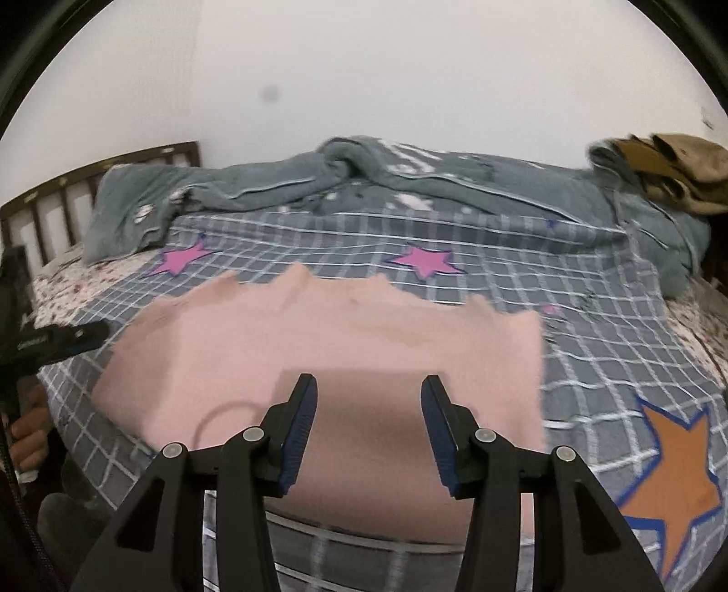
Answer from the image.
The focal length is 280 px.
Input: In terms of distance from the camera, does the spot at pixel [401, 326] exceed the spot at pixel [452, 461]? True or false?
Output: true
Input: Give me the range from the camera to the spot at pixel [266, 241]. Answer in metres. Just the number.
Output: 0.524
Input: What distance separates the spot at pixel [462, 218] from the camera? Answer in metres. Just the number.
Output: 0.451
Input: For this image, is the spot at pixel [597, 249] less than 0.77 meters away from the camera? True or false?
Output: true
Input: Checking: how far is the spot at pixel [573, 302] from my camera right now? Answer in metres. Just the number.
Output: 0.312
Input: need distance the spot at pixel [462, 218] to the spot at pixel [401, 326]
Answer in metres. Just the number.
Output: 0.296
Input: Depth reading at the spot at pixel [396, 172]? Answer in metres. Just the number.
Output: 0.522
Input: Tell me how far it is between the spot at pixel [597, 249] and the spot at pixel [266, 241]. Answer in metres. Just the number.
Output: 0.650
